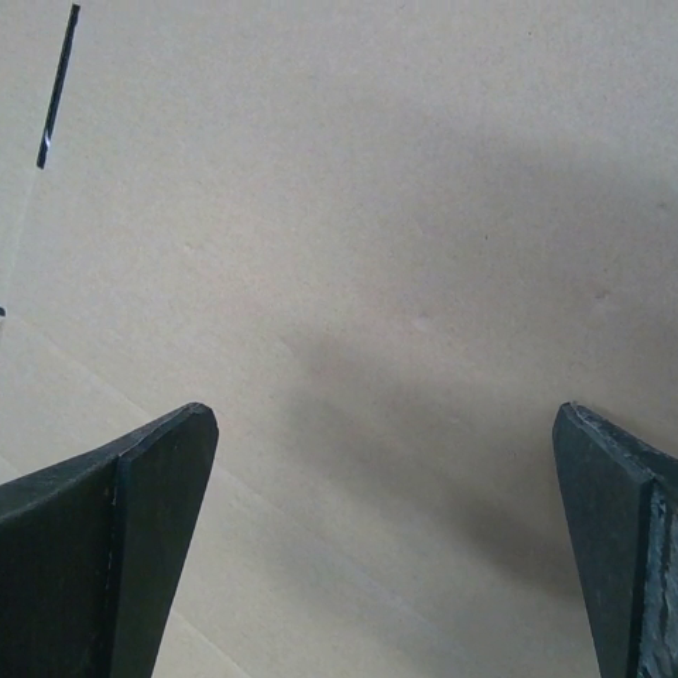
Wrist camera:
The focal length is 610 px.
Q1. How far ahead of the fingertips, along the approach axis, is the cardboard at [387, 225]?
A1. 0.051 m ahead.

